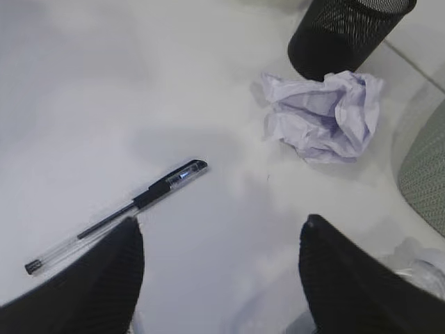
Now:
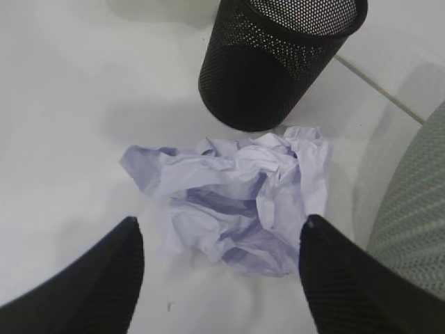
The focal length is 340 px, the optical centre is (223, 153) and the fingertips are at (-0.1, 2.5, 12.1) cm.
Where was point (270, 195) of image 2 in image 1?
[345, 105]
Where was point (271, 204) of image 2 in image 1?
[345, 111]
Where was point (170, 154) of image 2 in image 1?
[279, 80]
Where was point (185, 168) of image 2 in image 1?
[289, 88]
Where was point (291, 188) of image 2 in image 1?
[356, 107]
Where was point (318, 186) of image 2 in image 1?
[374, 106]
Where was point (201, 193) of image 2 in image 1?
[297, 107]
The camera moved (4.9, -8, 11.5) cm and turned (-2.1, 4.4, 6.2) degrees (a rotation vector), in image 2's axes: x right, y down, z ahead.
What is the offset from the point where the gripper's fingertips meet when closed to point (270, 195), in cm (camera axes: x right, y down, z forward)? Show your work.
Match in image 1: (345, 105)
Lens distortion: small
Corrected for the turn = (345, 105) rotated by (2.1, -4.4, -6.2) degrees = (311, 82)
Shift in y = 82 - 195 = -113 px
Pixels from centre = 82 - 153 = -71 px
Depth = (focal length × move down - pixels from centre × move ahead) / shift = (340 × (-8) - (-71) × 11.5) / (-113) = (-2720 - (-816.5)) / (-113) = -1903.5 / (-113) = 16.8 cm
Right of the camera = (x - centre x) × depth / focal length = (270 - 223) × 16.8 / 340 = 2.3 cm
Down from the camera = (y - centre y) × depth / focal length = (195 - 153) × 16.8 / 340 = 2.1 cm
From the fingertips = (right, down, depth) - fingertips = (2.3, 2.1, 16.8) - (-0.1, 2.5, 12.1) = (2.4, -0.4, 4.7) cm
Would the fingertips close on that exact spot? no
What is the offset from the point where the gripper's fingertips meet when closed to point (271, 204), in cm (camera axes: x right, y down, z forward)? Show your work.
Match in image 1: (345, 111)
Lens distortion: small
Corrected for the turn = (345, 111) rotated by (2.1, -4.4, -6.2) degrees = (311, 88)
Shift in y = 88 - 204 = -116 px
Pixels from centre = 88 - 153 = -65 px
Depth = (focal length × move down - pixels from centre × move ahead) / shift = (340 × (-8) - (-65) × 11.5) / (-116) = (-2720 - (-747.5)) / (-116) = -1972.5 / (-116) = 17.0 cm
Right of the camera = (x - centre x) × depth / focal length = (271 - 223) × 17.0 / 340 = 2.4 cm
Down from the camera = (y - centre y) × depth / focal length = (204 - 153) × 17.0 / 340 = 2.5 cm
From the fingertips = (right, down, depth) - fingertips = (2.4, 2.5, 17.0) - (-0.1, 2.5, 12.1) = (2.5, 0.0, 4.9) cm
Would the fingertips close on that exact spot? no
